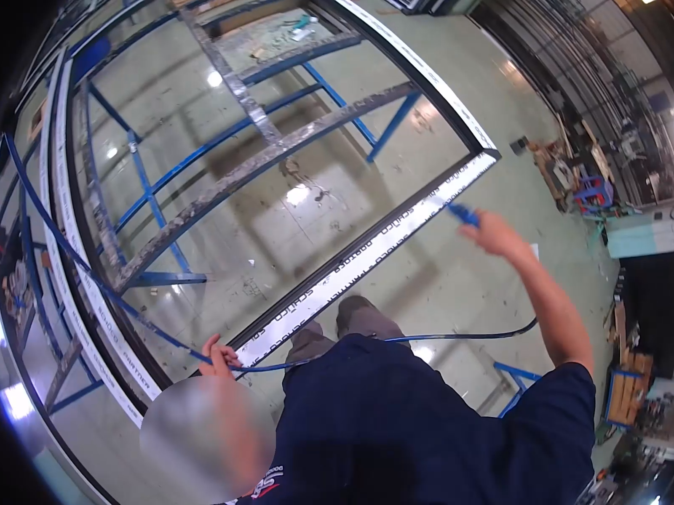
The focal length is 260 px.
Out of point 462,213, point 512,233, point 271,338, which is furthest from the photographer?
point 271,338

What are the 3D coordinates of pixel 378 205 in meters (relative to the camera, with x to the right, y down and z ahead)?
(0.248, -0.289, 1.560)

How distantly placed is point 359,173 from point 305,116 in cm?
57.9

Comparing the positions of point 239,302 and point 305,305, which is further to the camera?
point 239,302

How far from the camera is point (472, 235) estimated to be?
0.433 meters

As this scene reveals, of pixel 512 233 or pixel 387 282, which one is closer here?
pixel 512 233

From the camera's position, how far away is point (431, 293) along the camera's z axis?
5.049 ft

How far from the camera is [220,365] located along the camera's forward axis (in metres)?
0.437

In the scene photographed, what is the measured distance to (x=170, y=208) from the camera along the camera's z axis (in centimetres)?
129.0

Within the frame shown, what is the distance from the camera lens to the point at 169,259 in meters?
1.200

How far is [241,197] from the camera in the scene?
1.412 m

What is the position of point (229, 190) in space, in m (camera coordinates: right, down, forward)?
(-0.298, -0.167, 0.657)

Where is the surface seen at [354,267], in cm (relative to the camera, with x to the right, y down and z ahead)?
(4.2, 3.6, 62.5)

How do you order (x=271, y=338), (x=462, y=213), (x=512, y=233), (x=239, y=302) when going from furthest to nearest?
(x=239, y=302), (x=271, y=338), (x=462, y=213), (x=512, y=233)

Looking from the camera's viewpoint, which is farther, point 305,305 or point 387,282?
point 387,282

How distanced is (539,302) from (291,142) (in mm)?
700

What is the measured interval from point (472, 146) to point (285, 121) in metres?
1.242

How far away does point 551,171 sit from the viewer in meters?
1.694

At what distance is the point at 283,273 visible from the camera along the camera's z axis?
56.18 inches

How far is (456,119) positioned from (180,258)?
1.385 m

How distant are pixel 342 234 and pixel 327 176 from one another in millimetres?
370

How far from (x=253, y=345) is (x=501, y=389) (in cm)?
208.5

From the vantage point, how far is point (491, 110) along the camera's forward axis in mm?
1677
